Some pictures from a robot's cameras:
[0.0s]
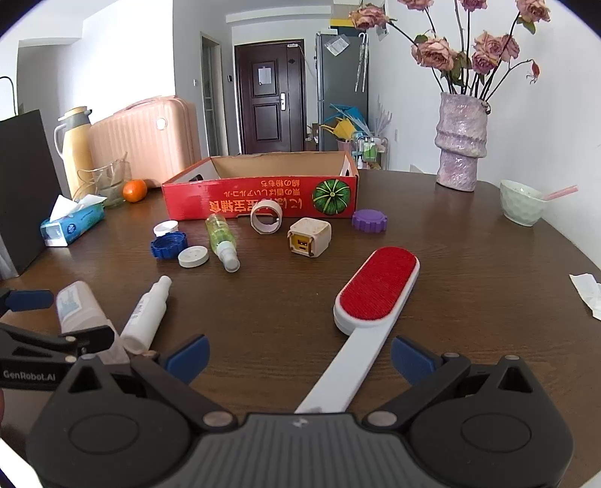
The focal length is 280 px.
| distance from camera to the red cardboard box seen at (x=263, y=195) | 42 cm. |
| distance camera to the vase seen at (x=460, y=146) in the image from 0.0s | 52 cm. |
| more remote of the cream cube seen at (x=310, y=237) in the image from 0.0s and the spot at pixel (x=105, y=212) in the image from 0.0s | The spot at pixel (x=105, y=212) in the image from 0.0s. |
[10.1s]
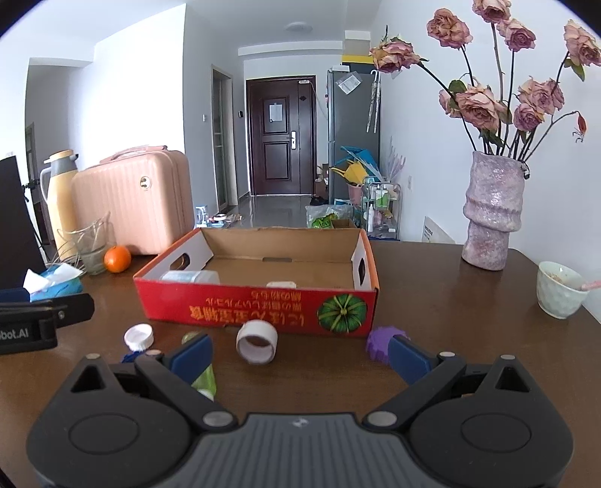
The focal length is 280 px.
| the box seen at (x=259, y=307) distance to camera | 33 cm. |
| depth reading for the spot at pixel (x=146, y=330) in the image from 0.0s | 22 cm. |
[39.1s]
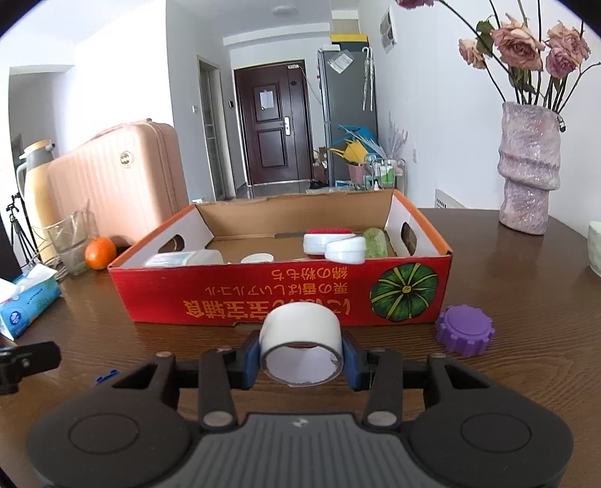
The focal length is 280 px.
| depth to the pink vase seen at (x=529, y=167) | 33 cm. |
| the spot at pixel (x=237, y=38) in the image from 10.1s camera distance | 299 cm. |
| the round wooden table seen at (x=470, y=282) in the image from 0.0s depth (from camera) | 29 cm. |
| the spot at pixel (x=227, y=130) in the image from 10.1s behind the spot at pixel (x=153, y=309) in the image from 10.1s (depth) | 328 cm. |
